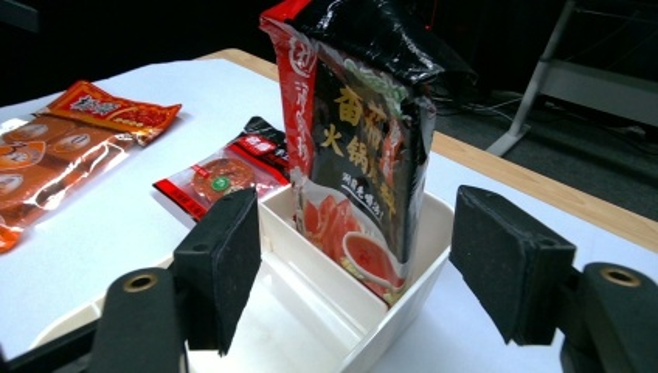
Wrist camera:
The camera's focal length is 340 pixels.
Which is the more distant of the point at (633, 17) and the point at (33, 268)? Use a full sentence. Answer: Between the point at (33, 268) and the point at (633, 17), the one that lies farther from the camera is the point at (633, 17).
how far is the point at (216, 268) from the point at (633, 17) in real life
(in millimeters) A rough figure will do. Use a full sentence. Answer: Between the point at (633, 17) and the point at (216, 268), the distance is 1918 millimeters.
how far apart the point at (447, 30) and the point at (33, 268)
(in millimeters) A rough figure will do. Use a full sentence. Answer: Taking depth into account, the point at (447, 30) and the point at (33, 268) are 2032 millimeters apart.
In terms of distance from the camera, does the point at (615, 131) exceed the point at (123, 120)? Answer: yep
